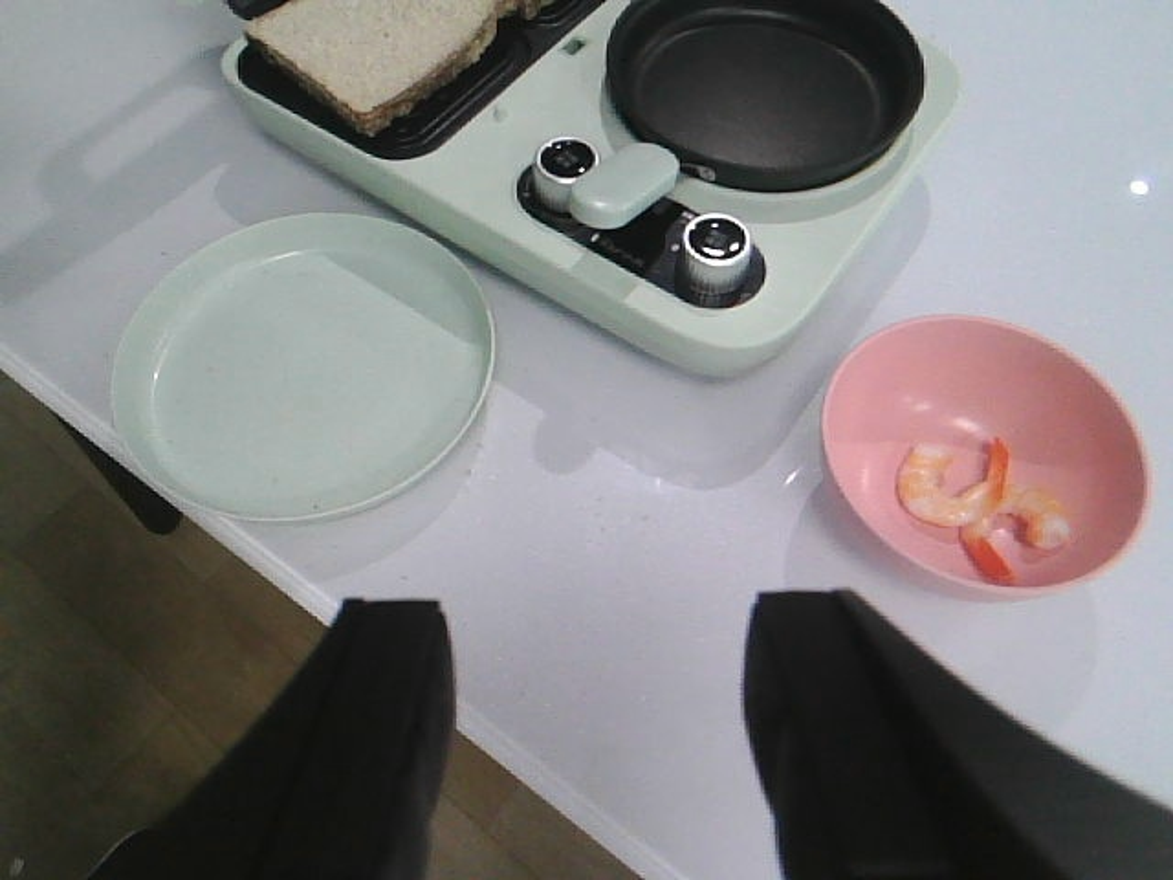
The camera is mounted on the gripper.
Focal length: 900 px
Quick check: width of the plate at <306, 365>, in centimeters?
Answer: 18.3 cm
How far does the camera sit from the pink bowl at <950, 380>, in centimeters?
Answer: 42.6 cm
